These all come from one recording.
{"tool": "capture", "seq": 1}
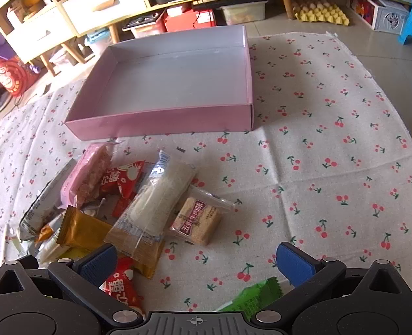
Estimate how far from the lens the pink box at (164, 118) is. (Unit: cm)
About 27.9 cm.
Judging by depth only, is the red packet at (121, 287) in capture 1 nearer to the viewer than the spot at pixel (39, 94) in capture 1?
Yes.
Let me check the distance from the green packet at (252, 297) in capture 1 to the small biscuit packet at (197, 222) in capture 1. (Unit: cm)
About 8.5 cm.
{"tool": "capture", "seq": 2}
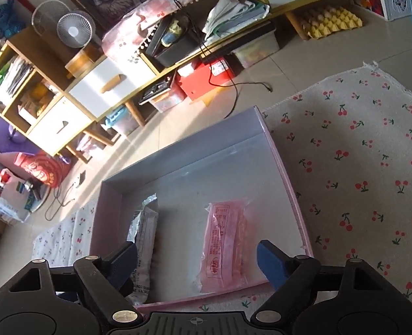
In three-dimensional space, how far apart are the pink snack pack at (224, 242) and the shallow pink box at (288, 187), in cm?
About 7.6 cm.
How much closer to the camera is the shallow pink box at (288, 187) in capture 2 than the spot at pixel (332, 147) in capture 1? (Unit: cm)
4.1 cm.
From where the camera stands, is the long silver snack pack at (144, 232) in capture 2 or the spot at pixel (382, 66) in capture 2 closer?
The long silver snack pack at (144, 232) in capture 2.
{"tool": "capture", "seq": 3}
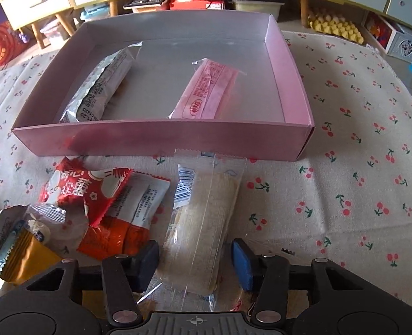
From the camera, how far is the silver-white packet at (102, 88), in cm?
About 20.6 cm.
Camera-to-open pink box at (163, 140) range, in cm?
About 18.1 cm.
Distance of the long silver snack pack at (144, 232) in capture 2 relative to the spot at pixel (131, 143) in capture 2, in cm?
About 93.4 cm.
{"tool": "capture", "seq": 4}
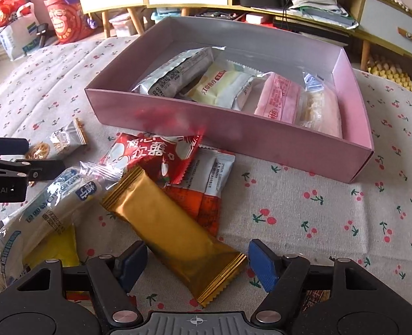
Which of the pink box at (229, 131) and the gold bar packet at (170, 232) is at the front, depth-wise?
The gold bar packet.
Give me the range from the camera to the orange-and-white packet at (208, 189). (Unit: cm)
About 17.4 cm.
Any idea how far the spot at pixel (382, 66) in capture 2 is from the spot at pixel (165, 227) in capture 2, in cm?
About 88.8 cm.
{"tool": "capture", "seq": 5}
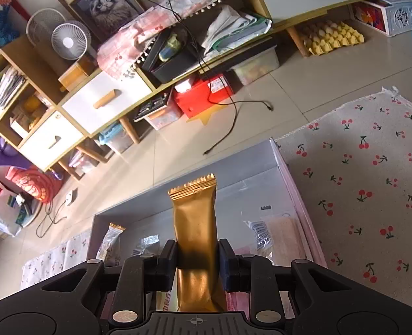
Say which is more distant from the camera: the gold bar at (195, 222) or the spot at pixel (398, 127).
The spot at pixel (398, 127).
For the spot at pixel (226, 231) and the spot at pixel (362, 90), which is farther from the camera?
The spot at pixel (362, 90).
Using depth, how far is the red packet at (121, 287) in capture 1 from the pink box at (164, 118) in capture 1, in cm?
About 18.9 cm.
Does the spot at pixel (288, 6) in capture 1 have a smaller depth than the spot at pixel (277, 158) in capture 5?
No.
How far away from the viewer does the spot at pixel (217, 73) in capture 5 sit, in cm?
About 91.8 cm.
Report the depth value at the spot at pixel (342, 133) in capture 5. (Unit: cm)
About 25.5 cm.
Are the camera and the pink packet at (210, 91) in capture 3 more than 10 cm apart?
Yes.
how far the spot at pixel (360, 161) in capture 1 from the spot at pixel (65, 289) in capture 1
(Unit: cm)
About 28.8 cm.
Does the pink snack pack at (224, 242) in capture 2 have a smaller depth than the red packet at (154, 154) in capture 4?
No.
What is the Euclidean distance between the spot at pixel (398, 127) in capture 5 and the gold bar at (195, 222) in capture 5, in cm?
About 25.0 cm.
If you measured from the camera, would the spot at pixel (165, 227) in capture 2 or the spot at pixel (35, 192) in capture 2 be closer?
The spot at pixel (165, 227) in capture 2.
